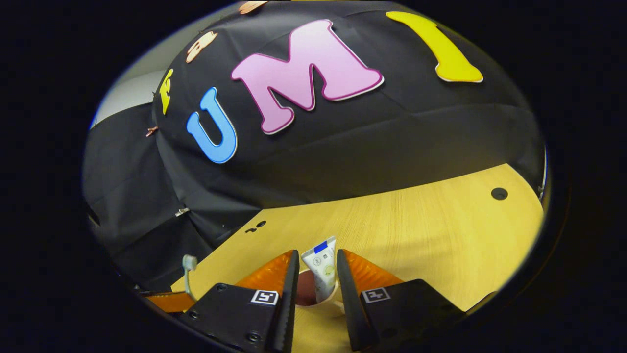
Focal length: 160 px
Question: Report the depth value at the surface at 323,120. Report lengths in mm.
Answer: 366

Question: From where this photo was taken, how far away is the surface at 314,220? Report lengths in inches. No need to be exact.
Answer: 19

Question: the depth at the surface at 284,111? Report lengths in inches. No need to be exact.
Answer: 15

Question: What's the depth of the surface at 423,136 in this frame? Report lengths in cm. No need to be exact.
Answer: 30

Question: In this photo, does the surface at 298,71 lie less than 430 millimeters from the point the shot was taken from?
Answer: Yep

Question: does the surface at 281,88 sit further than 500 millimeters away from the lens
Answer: Nope

